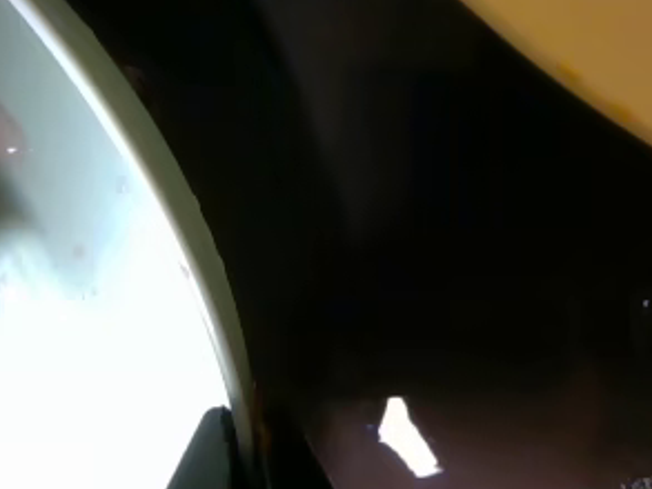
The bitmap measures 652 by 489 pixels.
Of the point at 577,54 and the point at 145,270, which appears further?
the point at 145,270

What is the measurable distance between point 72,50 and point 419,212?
0.160 feet

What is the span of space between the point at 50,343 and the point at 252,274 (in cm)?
3.4

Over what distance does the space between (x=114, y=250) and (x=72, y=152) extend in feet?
0.048

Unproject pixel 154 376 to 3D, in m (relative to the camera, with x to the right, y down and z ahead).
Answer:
(-0.025, 0.019, 0.103)

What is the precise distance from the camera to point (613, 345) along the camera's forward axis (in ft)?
0.303

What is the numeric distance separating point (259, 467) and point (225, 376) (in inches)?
0.51

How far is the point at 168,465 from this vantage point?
109 millimetres

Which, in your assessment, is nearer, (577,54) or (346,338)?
(577,54)

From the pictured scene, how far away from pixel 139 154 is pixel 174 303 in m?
0.021

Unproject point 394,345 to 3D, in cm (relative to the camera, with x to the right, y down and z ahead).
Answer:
(0.9, 1.3, 10.0)

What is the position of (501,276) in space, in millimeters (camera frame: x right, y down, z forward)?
(21, 4, 92)

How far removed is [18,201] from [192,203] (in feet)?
0.086

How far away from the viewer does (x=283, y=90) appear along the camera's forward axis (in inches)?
3.47

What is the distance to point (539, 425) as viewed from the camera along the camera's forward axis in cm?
10.0

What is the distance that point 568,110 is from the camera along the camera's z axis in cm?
8.2

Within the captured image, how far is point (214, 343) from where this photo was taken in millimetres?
93

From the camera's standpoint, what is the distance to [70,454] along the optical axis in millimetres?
114

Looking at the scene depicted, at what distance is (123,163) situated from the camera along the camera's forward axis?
0.093m

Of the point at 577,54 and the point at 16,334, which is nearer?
the point at 577,54

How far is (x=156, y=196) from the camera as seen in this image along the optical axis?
0.302 ft
